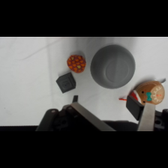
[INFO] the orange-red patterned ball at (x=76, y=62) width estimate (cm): 6.4
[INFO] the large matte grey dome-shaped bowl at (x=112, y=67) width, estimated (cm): 15.5
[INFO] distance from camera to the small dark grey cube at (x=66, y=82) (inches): 13.4
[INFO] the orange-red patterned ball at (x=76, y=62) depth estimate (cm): 32.0
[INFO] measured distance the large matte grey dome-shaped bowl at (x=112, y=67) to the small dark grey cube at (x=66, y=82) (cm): 17.5
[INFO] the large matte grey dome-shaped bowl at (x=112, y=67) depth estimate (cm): 31.3
